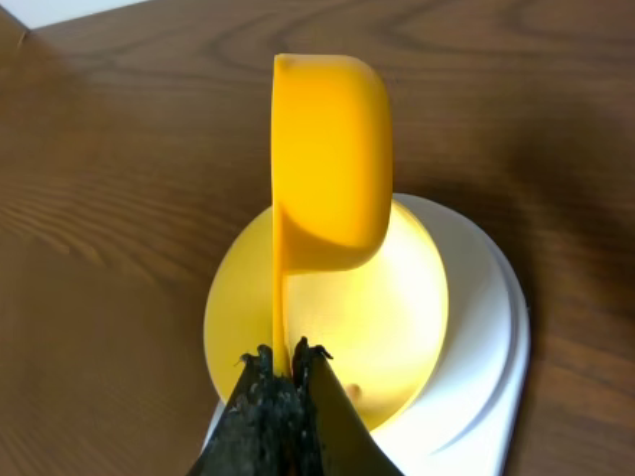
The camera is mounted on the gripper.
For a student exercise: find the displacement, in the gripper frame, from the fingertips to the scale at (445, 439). Roughly 75mm right, 98mm down and 75mm forward.
